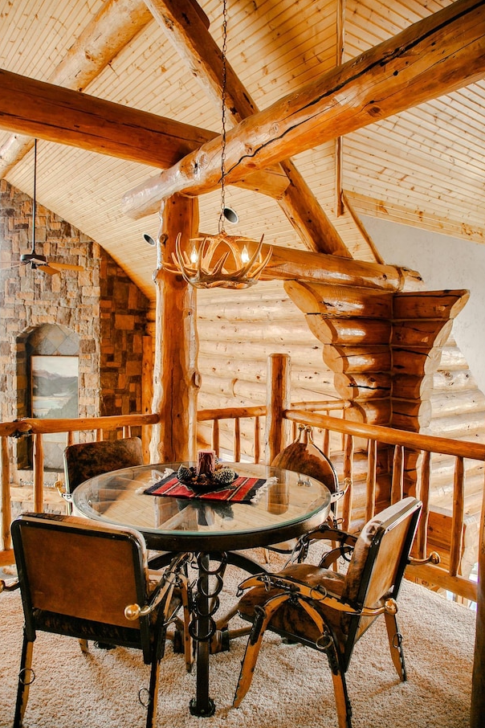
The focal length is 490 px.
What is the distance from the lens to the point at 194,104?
469cm

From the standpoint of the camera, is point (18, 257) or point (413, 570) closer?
point (413, 570)

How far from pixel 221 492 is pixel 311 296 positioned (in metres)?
2.91

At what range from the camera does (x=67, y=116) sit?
10.9ft

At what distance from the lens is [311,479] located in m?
2.49

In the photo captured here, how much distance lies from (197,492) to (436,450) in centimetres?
125

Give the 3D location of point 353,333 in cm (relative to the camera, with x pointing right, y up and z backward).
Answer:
(115, 32, -501)

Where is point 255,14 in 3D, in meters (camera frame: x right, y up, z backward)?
(0.10, 2.76, -3.81)

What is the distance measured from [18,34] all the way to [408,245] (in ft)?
14.8

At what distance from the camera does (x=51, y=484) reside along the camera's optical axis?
854 cm

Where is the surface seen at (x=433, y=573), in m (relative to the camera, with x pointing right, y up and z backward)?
(1.04, -1.14, -2.68)

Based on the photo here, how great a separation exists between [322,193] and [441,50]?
275cm

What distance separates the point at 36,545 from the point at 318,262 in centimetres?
362

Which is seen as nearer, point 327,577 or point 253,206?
point 327,577

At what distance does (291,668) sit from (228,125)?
4.09 metres

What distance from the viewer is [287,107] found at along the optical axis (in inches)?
113

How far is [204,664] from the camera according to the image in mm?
1909

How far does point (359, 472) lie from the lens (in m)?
5.34

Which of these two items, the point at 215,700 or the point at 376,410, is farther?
the point at 376,410

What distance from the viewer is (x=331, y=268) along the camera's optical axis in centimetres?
462

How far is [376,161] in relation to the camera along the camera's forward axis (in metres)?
4.58

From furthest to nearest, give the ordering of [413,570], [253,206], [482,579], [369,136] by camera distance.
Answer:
[253,206] > [369,136] > [413,570] > [482,579]

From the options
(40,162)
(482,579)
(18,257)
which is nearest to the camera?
(482,579)
